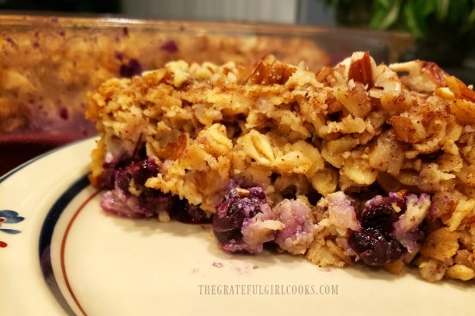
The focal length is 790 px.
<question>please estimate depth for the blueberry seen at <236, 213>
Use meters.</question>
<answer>About 0.164 m.</answer>
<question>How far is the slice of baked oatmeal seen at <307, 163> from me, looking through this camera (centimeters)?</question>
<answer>Somewhere near 16.5 cm.</answer>
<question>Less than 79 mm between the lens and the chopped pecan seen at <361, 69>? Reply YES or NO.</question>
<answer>NO.</answer>
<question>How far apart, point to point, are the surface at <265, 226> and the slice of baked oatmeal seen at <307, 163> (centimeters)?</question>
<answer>The distance is about 1.6 cm.</answer>
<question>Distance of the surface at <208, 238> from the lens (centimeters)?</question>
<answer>It's about 17.3 cm away.</answer>
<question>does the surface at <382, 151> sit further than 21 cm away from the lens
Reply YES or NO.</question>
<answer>NO.</answer>
